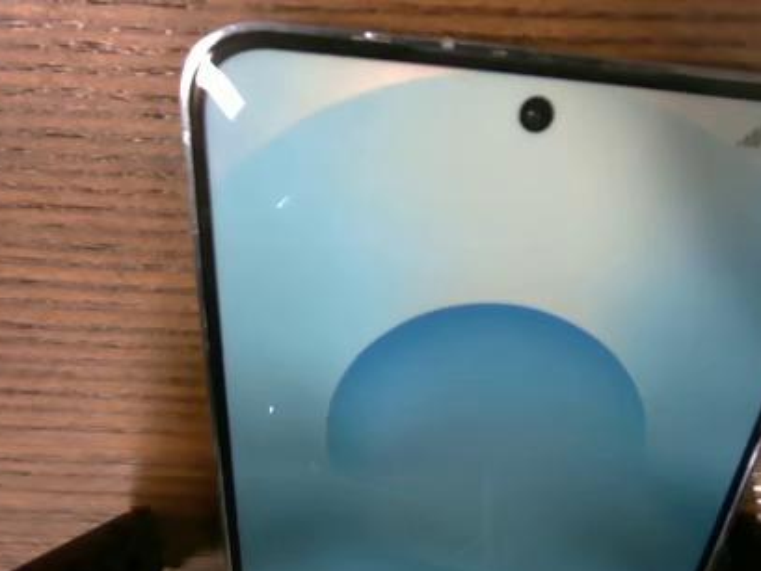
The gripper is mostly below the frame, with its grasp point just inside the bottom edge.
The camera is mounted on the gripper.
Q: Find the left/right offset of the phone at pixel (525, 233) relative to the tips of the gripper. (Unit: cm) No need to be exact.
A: right 1
